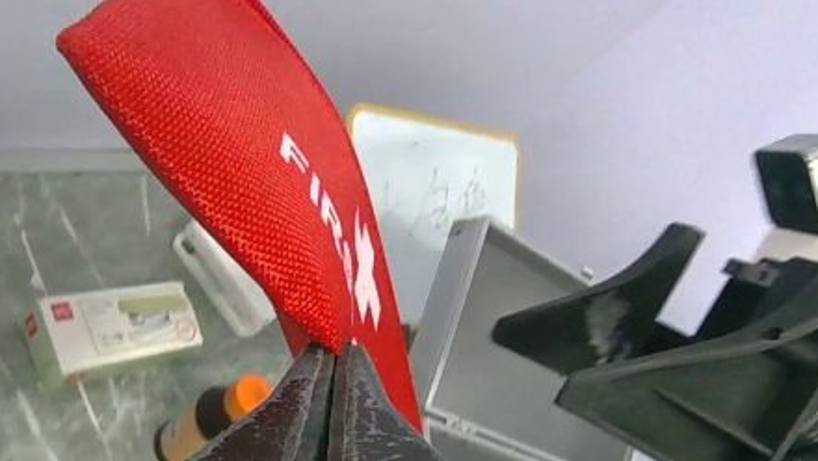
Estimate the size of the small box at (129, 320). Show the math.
Actual size ≈ 11.4 cm
Edges: (30, 347), (190, 305)
Size in pixels = sqrt((190 - 30)^2 + (347 - 305)^2) = 165 px
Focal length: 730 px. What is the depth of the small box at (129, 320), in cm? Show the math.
Distance = focal length * actual size / size in pixels = 730 * 11.4 / 165 = 50.4 cm
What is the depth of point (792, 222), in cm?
34.4
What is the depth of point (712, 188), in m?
0.842
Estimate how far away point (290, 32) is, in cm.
61.1
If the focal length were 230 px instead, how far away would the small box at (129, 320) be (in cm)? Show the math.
Distance = focal length * actual size / size in pixels = 230 * 11.4 / 165 = 15.9 cm
